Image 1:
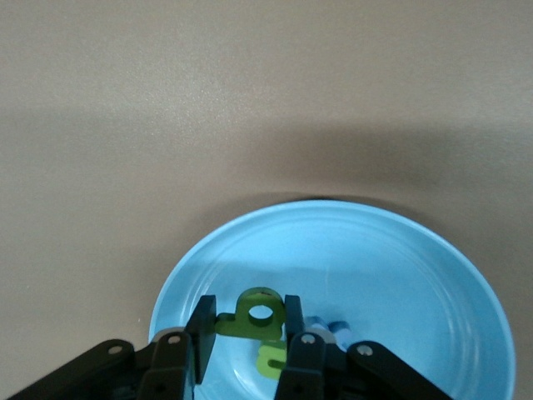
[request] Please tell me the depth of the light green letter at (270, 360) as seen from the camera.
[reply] 19.8 cm
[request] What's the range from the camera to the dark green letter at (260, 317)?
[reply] 17.6 cm
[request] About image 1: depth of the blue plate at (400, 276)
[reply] 18.4 cm
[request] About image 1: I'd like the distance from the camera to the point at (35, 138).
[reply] 19.7 cm
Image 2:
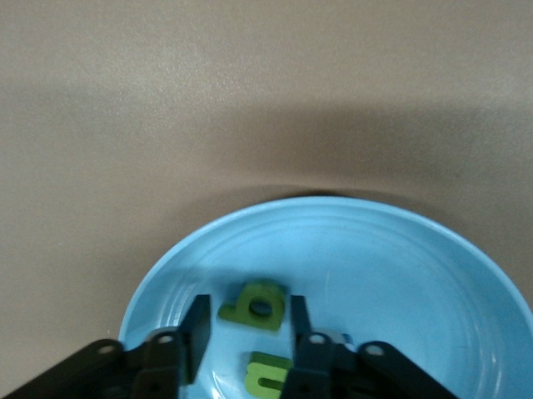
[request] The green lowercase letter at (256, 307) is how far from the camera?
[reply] 16.1 cm
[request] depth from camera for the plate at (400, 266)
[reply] 15.6 cm
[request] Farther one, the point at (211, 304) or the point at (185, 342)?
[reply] the point at (211, 304)
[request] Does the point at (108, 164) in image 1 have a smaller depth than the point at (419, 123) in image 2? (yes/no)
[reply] no
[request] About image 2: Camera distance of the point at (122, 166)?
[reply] 16.1 cm
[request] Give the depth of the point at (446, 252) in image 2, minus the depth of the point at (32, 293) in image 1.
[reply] -8.3 cm
